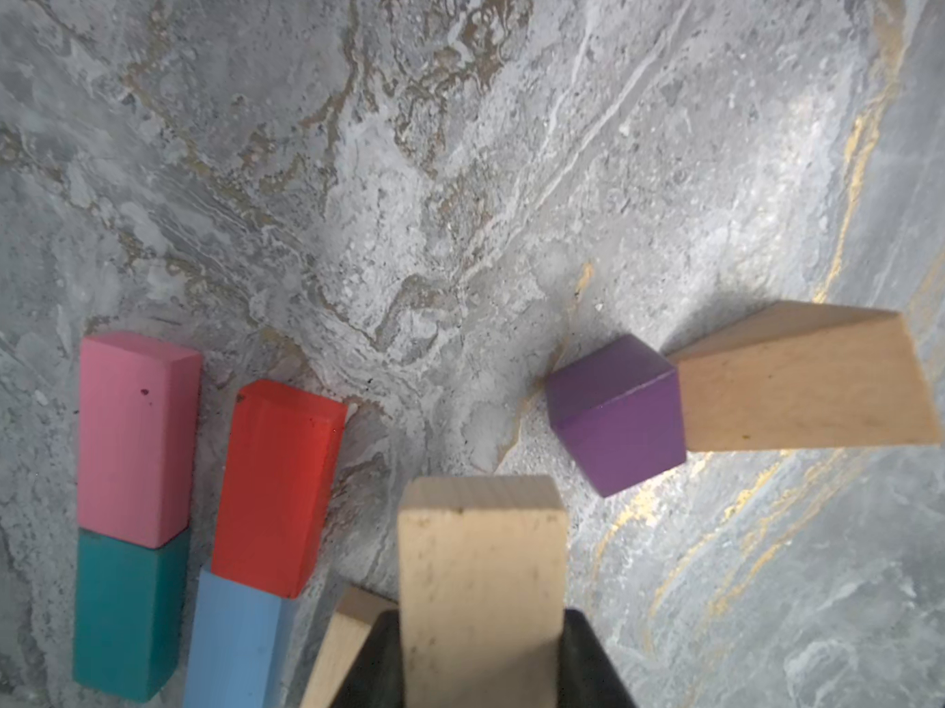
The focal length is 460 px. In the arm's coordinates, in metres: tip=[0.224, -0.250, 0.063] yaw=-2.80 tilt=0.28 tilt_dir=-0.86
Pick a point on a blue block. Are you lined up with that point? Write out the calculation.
Blue block: at (233, 657)
Going straight down, the gripper lands at: (486, 637)
Error right in the picture ≈ -0.089 m
Error up in the picture ≈ -0.048 m
Picture right, in the arm's axes = (cos(yaw), sin(yaw)) = (cos(-2.80), sin(-2.80)) = (-0.942, -0.335)
Picture up, in the arm's axes = (-sin(yaw), cos(yaw)) = (0.335, -0.942)
Move = error right · picture right + error up · picture up = -0.089 · (-0.942, -0.335) + (-0.048) · (0.335, -0.942) = (0.068, 0.075) m
New position = tip + move = (0.224, -0.250) + (0.068, 0.075) = (0.292, -0.175) m
Length of the move = √(0.068² + 0.075²) = 0.101 m
Lined up (within 0.02 m)? 0.101 ≥ 0.02, so no
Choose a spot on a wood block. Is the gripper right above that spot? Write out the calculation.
Wood block: at (482, 551)
Going straight down, the gripper lands at: (486, 637)
Error right in the picture ≈ 0.001 m
Error up in the picture ≈ 0.025 m
Picture right, in the arm's axes = (cos(yaw), sin(yaw)) = (cos(-2.80), sin(-2.80)) = (-0.942, -0.335)
Picture up, in the arm's axes = (-sin(yaw), cos(yaw)) = (0.335, -0.942)
Move = error right · picture right + error up · picture up = 0.001 · (-0.942, -0.335) + 0.025 · (0.335, -0.942) = (0.007, -0.024) m
New position = tip + move = (0.224, -0.250) + (0.007, -0.024) = (0.231, -0.274) m
Length of the move = √(0.007² + (-0.024)²) = 0.025 m
Lined up (within 0.02 m)? 0.025 ≥ 0.02, so no
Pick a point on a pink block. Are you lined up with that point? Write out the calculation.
Pink block: at (134, 439)
Going straight down, the gripper lands at: (486, 637)
Error right in the picture ≈ -0.110 m
Error up in the picture ≈ 0.024 m
Picture right, in the arm's axes = (cos(yaw), sin(yaw)) = (cos(-2.80), sin(-2.80)) = (-0.942, -0.335)
Picture up, in the arm's axes = (-sin(yaw), cos(yaw)) = (0.335, -0.942)
Move = error right · picture right + error up · picture up = -0.110 · (-0.942, -0.335) + 0.024 · (0.335, -0.942) = (0.112, 0.014) m
New position = tip + move = (0.224, -0.250) + (0.112, 0.014) = (0.336, -0.236) m
Length of the move = √(0.112² + 0.014²) = 0.113 m
Lined up (within 0.02 m)? 0.113 ≥ 0.02, so no
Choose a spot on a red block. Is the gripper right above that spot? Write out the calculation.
Red block: at (275, 488)
Going straight down, the gripper lands at: (486, 637)
Error right in the picture ≈ -0.067 m
Error up in the picture ≈ 0.011 m
Picture right, in the arm's axes = (cos(yaw), sin(yaw)) = (cos(-2.80), sin(-2.80)) = (-0.942, -0.335)
Picture up, in the arm's axes = (-sin(yaw), cos(yaw)) = (0.335, -0.942)
Move = error right · picture right + error up · picture up = -0.067 · (-0.942, -0.335) + 0.011 · (0.335, -0.942) = (0.067, 0.012) m
New position = tip + move = (0.224, -0.250) + (0.067, 0.012) = (0.291, -0.238) m
Length of the move = √(0.067² + 0.012²) = 0.068 m
Lined up (within 0.02 m)? 0.068 ≥ 0.02, so no
